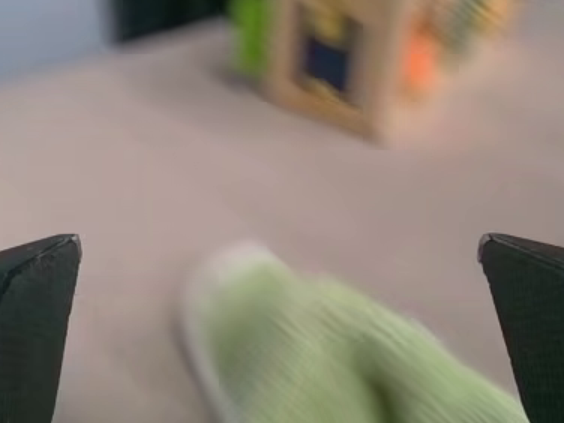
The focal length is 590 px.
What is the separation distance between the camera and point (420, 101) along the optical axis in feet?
1.68

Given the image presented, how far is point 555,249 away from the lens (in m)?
0.09

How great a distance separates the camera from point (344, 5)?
0.44m

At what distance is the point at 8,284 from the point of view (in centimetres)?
7.1

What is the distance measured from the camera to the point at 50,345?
8.3cm

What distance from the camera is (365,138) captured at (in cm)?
46.7

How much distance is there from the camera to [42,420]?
0.08m

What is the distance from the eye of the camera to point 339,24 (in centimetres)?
45.4

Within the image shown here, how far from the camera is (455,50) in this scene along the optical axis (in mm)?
538
